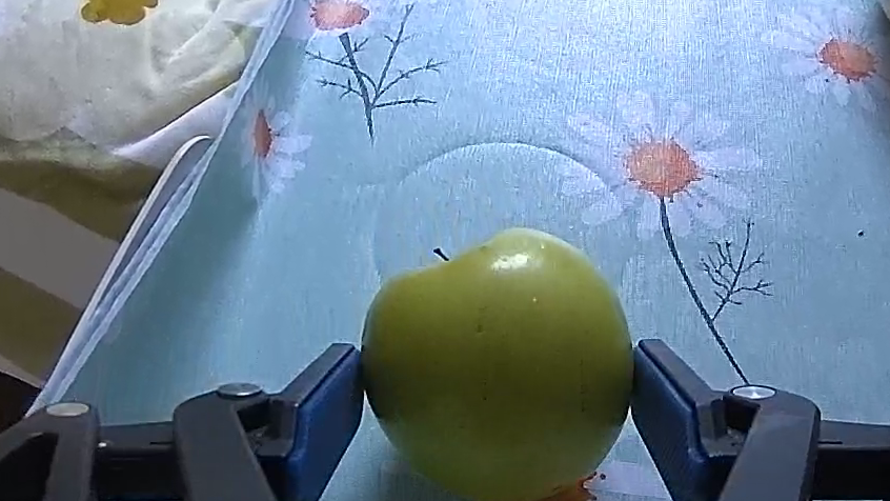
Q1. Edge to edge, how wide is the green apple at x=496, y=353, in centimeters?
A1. approximately 5 centimeters

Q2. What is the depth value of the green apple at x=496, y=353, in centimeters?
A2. approximately 13 centimeters

